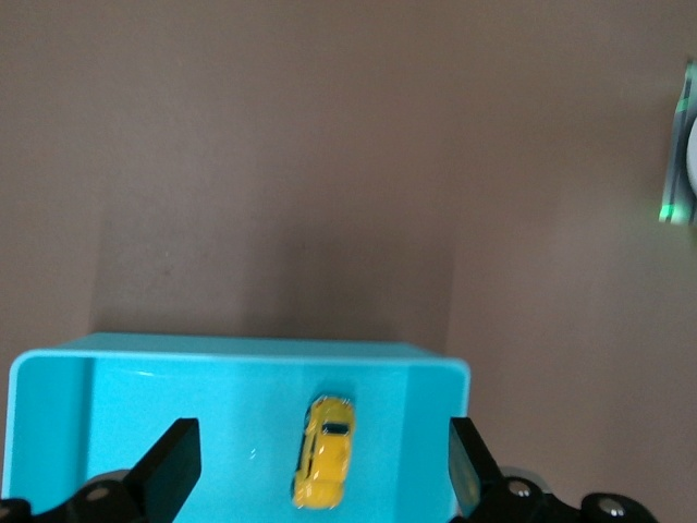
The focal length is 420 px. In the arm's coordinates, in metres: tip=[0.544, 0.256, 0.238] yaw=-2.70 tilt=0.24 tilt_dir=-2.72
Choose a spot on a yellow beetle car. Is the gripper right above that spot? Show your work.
Yellow beetle car: pixel (330, 424)
Spot straight below the gripper: (279, 310)
Error right in the picture ≈ 0.039 m
Error up in the picture ≈ -0.098 m
Picture right, in the arm's axes = (cos(yaw), sin(yaw)) = (cos(-2.70), sin(-2.70)) = (-0.904, -0.427)
Picture up, in the arm's axes = (-sin(yaw), cos(yaw)) = (0.427, -0.904)
Move = error right · picture right + error up · picture up = 0.039 · (-0.904, -0.427) + (-0.098) · (0.427, -0.904) = (-0.077, 0.072) m
New position = tip + move = (0.544, 0.256) + (-0.077, 0.072) = (0.467, 0.328) m
Distance to move = √((-0.077)² + 0.072²) = 0.105 m
Lined up (within 0.02 m)? 0.105 ≥ 0.02, so no
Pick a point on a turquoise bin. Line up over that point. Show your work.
Turquoise bin: pixel (95, 398)
Spot straight below the gripper: (279, 310)
Error right in the picture ≈ -0.159 m
Error up in the picture ≈ -0.065 m
Picture right, in the arm's axes = (cos(yaw), sin(yaw)) = (cos(-2.70), sin(-2.70)) = (-0.904, -0.427)
Picture up, in the arm's axes = (-sin(yaw), cos(yaw)) = (0.427, -0.904)
Move = error right · picture right + error up · picture up = -0.159 · (-0.904, -0.427) + (-0.065) · (0.427, -0.904) = (0.116, 0.127) m
New position = tip + move = (0.544, 0.256) + (0.116, 0.127) = (0.660, 0.383) m
Distance to move = √(0.116² + 0.127²) = 0.172 m
Lined up before moving (within 0.02 m)? 0.172 ≥ 0.02, so no
